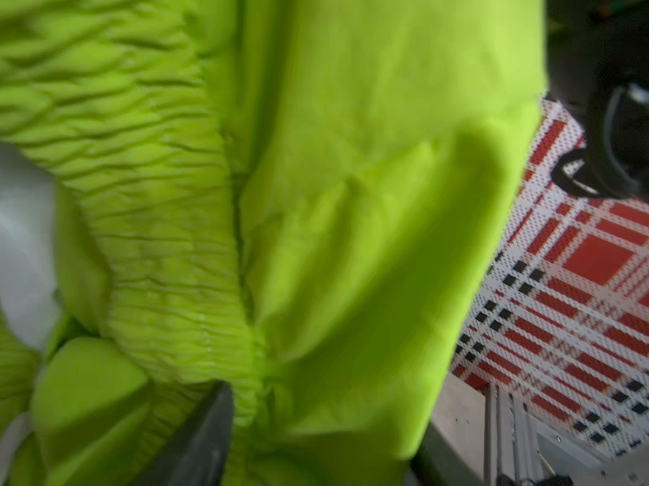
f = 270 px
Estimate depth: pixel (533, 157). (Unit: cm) 52.9
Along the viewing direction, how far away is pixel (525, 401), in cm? 65.6
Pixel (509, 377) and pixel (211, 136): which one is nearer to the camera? pixel (211, 136)
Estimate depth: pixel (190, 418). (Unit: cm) 7.3
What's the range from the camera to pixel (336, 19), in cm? 4.6
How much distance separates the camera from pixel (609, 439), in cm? 60.0
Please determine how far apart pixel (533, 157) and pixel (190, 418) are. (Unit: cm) 64.7
